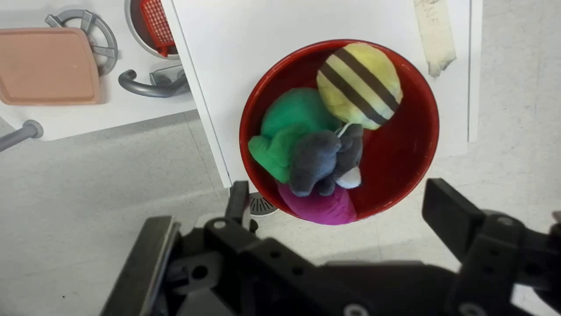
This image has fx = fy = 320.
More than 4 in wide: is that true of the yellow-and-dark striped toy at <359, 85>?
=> No
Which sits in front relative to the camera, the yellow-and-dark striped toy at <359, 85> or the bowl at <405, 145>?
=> The yellow-and-dark striped toy, it seems.
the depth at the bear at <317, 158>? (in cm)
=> It's about 21.7 cm away.
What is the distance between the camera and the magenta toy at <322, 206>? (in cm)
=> It's 24.8 cm away.
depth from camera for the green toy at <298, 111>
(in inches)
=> 9.7 in from the camera.
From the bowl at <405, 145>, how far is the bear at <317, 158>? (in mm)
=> It comes to 108 mm.
